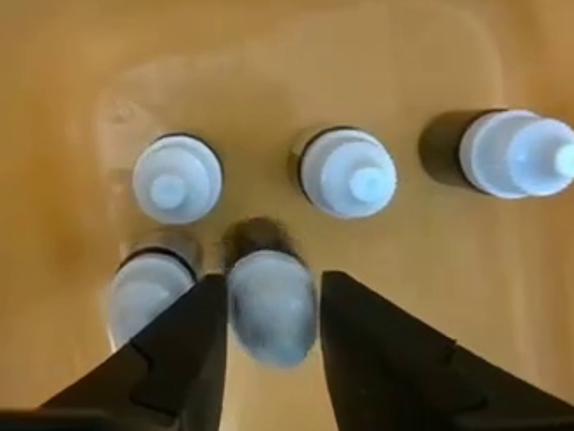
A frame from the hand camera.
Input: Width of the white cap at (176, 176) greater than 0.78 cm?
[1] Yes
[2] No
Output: [1]
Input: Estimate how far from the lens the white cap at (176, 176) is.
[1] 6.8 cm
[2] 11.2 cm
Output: [2]
